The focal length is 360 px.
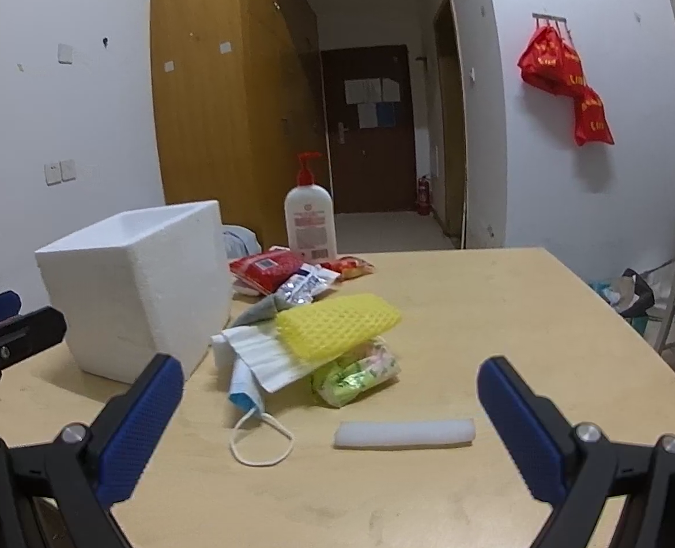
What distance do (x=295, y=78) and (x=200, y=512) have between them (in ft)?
9.84

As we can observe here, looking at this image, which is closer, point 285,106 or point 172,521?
point 172,521

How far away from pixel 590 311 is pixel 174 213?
572 mm

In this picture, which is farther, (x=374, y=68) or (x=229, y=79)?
(x=374, y=68)

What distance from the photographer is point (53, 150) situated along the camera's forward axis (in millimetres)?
1008

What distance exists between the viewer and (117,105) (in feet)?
4.46

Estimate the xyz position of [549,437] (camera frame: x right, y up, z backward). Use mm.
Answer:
(50, -39, -66)

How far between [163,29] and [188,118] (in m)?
0.60

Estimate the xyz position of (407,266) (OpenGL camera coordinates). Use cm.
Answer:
(12.1, 1.2, -60.1)

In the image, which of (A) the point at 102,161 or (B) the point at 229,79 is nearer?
(A) the point at 102,161

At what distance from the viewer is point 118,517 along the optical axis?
177 mm

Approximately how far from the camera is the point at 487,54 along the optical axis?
57.41 inches

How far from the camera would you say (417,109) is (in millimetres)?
3766

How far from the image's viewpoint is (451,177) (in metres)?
2.93

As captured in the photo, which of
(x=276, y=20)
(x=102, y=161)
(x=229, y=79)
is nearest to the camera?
(x=102, y=161)

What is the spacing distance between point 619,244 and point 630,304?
1.189 feet

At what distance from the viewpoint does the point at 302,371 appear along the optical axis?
301 millimetres

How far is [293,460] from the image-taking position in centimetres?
24.5

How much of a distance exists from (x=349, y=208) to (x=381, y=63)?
6.095 feet

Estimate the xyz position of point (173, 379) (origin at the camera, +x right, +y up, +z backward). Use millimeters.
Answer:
(-51, -34, -100)

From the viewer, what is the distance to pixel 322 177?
3.76 m

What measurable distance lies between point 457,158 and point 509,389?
310.1 cm

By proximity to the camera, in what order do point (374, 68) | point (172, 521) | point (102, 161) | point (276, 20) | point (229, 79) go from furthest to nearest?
1. point (374, 68)
2. point (276, 20)
3. point (229, 79)
4. point (102, 161)
5. point (172, 521)
